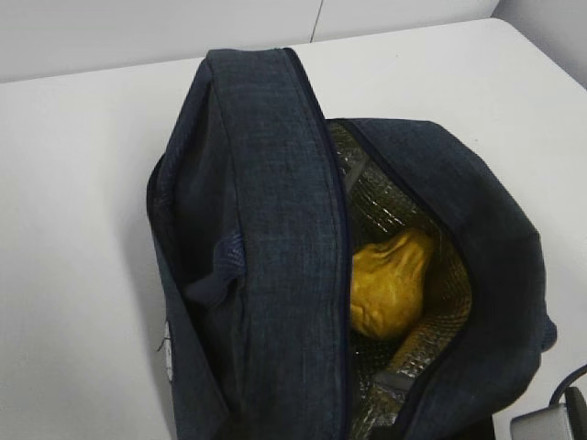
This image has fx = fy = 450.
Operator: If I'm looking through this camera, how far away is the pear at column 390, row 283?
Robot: Approximately 0.326 m.
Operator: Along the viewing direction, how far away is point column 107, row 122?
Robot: About 0.433 m from the camera.
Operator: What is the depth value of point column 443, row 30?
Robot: Looks like 0.633 m.
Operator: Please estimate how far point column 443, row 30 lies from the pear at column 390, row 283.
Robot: They're about 0.451 m apart.
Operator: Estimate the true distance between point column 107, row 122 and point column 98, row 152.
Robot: It's about 0.038 m.
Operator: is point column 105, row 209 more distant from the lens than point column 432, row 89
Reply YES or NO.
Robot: NO
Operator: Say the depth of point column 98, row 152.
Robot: 0.412 m from the camera.
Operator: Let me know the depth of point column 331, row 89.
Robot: The depth is 0.517 m.
